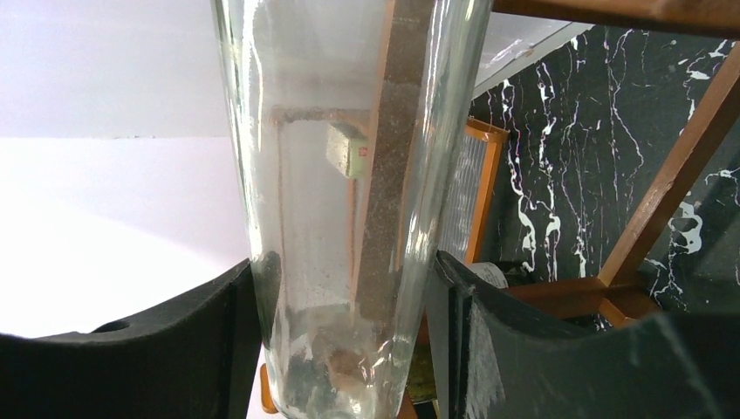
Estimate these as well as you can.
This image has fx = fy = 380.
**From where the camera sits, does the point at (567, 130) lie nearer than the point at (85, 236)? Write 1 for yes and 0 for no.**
1

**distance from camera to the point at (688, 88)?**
10.5in

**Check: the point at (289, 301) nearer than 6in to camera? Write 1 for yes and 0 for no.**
1

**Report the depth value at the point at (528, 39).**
16.0in

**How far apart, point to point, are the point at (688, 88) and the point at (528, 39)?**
7.1in

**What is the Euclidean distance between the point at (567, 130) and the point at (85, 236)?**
31.1in

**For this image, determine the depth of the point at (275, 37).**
2.7in

